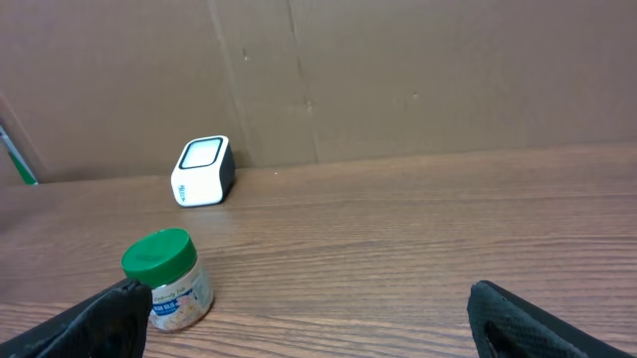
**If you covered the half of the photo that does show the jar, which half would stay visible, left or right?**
Right.

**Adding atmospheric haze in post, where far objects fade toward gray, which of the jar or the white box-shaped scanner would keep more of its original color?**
The jar.

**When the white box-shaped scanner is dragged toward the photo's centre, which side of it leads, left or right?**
Right.

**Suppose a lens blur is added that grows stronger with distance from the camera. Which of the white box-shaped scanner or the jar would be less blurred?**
The jar.

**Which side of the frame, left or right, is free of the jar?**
Right.

